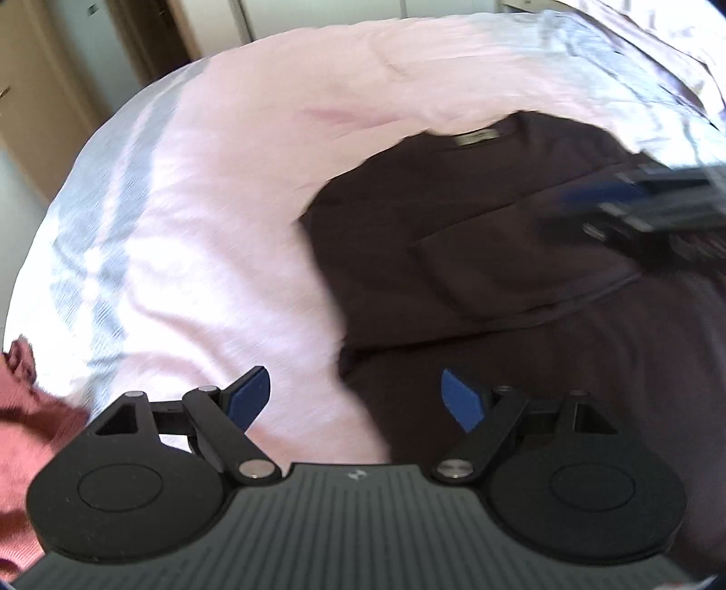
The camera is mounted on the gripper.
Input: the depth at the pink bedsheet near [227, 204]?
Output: roughly 0.429 m
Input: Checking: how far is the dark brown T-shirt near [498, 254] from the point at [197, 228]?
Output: roughly 0.361 m
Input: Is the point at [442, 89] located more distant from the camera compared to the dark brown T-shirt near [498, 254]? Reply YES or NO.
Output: YES
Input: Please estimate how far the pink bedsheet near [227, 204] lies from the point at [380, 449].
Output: roughly 0.360 m
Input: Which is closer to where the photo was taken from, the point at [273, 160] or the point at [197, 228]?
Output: the point at [197, 228]
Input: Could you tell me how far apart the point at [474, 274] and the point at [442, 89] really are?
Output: roughly 0.431 m
